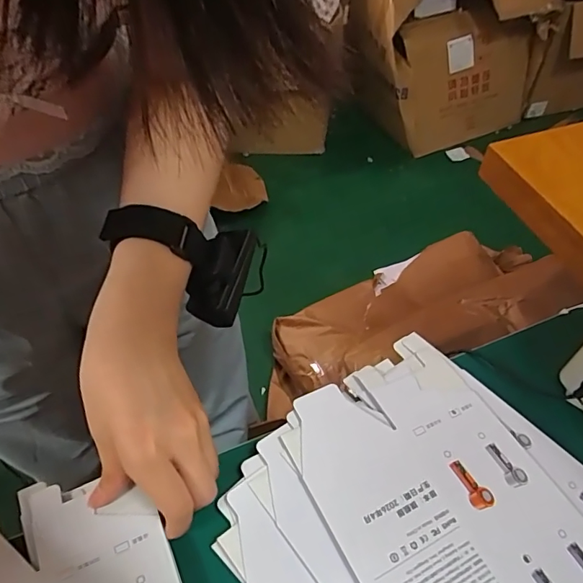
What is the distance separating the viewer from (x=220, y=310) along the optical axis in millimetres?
340

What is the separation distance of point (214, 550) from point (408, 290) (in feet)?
3.19

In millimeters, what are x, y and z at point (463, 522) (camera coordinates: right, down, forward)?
(100, 134, 256)

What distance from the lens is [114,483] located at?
284mm

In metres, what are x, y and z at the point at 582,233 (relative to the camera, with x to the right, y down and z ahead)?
(0.286, -0.056, 0.453)

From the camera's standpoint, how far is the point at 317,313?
1164 millimetres

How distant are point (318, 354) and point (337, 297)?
7.51 inches

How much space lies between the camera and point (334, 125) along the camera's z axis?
1990 millimetres

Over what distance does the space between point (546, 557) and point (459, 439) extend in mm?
82

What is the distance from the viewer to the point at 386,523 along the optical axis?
259 millimetres

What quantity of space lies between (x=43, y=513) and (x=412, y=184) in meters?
1.66

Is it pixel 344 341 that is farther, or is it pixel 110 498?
pixel 344 341

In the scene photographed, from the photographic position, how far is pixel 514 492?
10.64 inches

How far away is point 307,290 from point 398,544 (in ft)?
4.83

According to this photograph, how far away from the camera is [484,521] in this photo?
0.843ft

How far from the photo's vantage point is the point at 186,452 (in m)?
0.26

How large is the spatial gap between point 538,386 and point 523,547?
5.32 inches

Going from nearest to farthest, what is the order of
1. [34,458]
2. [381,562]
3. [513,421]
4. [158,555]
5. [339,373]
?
[381,562] → [158,555] → [513,421] → [34,458] → [339,373]

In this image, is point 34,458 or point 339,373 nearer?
point 34,458

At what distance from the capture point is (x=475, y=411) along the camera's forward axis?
1.024ft

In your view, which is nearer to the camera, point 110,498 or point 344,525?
point 344,525

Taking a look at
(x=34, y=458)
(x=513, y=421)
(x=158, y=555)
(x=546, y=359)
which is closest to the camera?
(x=158, y=555)

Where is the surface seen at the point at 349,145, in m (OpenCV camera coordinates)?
(0.236, -0.563, 1.923)
